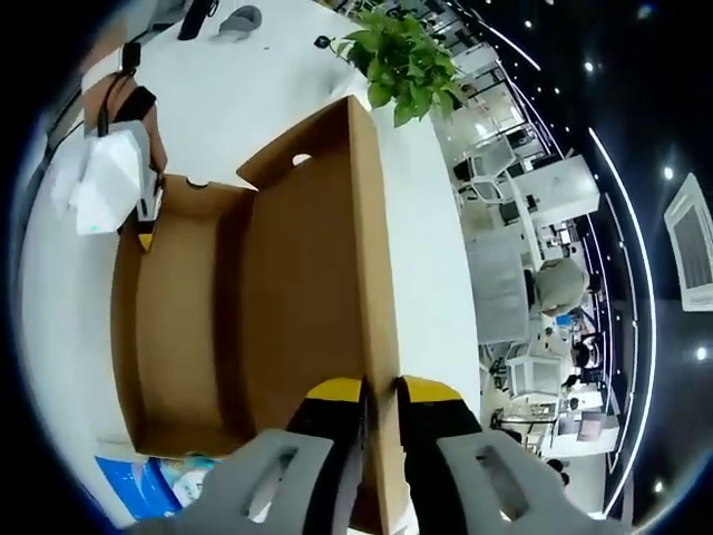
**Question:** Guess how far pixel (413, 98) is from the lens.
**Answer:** 0.417 m

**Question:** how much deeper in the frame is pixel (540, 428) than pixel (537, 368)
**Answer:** 0.409 m

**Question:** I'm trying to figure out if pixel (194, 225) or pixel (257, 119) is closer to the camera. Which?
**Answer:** Pixel (194, 225)

